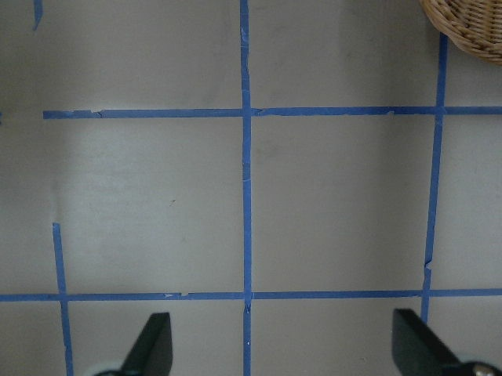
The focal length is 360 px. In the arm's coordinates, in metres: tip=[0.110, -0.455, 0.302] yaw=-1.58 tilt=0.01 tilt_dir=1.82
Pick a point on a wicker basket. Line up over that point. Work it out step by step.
Wicker basket: pixel (464, 15)
Where the gripper would land: (265, 210)
Error right in the image ~ 0.235 m
Error up in the image ~ 0.229 m
Image right, in the arm's axes = (cos(yaw), sin(yaw)) = (cos(-1.58), sin(-1.58)) = (-0.009, -1.000)
Image up, in the arm's axes = (-sin(yaw), cos(yaw)) = (1.000, -0.009)
Move = error right * image right + error up * image up = 0.235 * (-0.009, -1.000) + 0.229 * (1.000, -0.009) = (0.227, -0.237) m
Goal = tip + move = (0.110, -0.455) + (0.227, -0.237) = (0.337, -0.692) m
Distance to move = sqrt(0.227**2 + (-0.237)**2) = 0.328 m
Already lined up (within 0.02 m)? 0.328 >= 0.02, so no
